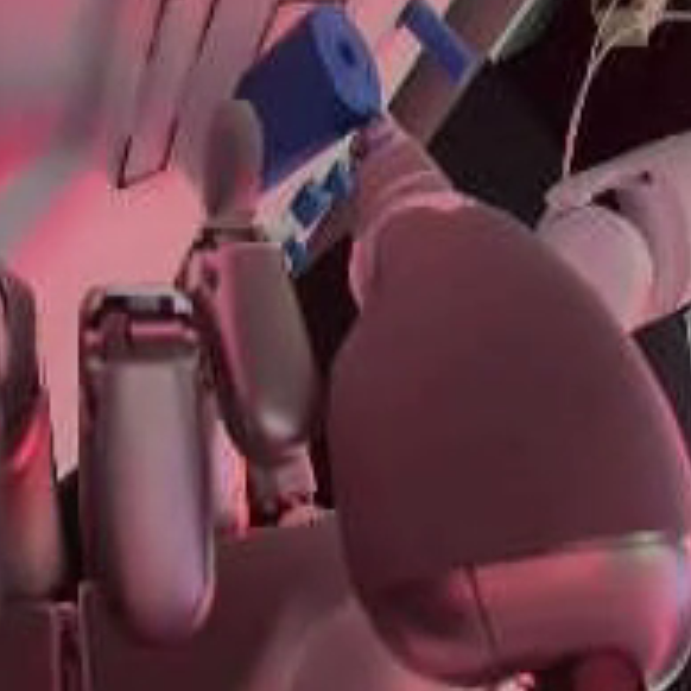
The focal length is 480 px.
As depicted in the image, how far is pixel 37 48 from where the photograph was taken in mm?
80

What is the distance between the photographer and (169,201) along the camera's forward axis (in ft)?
0.576

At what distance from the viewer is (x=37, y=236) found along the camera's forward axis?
0.124m

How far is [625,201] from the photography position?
32.7cm

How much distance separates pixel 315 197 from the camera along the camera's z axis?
288mm

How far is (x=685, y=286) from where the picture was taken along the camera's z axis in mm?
327

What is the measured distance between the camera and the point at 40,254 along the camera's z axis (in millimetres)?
131

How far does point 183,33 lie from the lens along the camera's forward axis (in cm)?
9.8

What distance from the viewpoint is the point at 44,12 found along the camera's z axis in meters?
0.076
